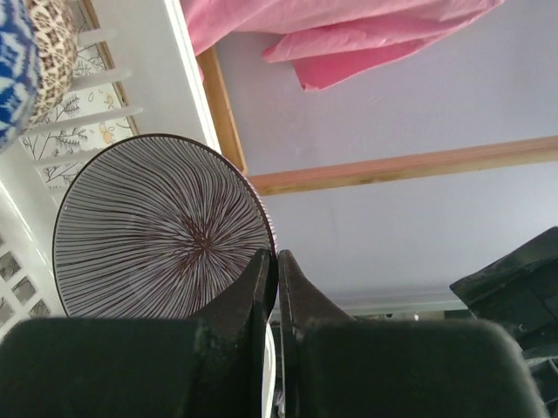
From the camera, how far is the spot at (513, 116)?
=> 60.5 centimetres
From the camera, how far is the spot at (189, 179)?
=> 15.0 centimetres
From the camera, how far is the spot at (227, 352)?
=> 4.4 centimetres
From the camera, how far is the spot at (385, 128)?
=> 63.2 centimetres
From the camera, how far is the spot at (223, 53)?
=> 56.7 centimetres
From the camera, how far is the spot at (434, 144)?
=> 64.3 centimetres
